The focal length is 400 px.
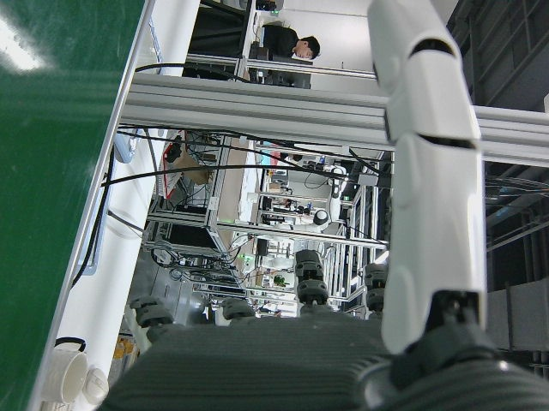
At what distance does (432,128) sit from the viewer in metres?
0.10

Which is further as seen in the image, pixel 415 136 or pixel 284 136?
pixel 284 136

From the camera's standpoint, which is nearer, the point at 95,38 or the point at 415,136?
the point at 415,136

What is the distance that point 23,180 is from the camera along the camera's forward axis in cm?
22.1

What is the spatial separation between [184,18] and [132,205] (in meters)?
0.66

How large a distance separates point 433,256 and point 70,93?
0.831 feet

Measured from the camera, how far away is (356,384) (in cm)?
9.0

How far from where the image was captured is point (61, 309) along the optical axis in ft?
0.93

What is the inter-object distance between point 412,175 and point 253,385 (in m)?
0.06

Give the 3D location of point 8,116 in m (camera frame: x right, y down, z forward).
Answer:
(-0.136, -0.047, 0.202)

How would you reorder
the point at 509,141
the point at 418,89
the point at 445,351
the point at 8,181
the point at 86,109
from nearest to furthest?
the point at 445,351 → the point at 418,89 → the point at 8,181 → the point at 86,109 → the point at 509,141

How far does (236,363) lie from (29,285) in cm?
19.9

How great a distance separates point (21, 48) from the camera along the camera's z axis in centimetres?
20.5

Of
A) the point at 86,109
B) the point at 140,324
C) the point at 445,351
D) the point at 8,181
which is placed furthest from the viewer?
the point at 86,109

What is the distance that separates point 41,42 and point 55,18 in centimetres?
2.1

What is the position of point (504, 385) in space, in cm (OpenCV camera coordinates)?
(4.5, 3.5, 7.8)

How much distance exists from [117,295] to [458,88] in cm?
107.8

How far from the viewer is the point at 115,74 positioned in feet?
1.05

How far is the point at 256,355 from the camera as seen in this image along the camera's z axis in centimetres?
9.9

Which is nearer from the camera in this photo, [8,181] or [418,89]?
[418,89]

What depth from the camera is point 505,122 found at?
18.84 inches

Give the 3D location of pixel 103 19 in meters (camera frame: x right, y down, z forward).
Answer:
(-0.125, -0.138, 0.288)

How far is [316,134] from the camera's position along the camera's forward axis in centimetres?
48.6
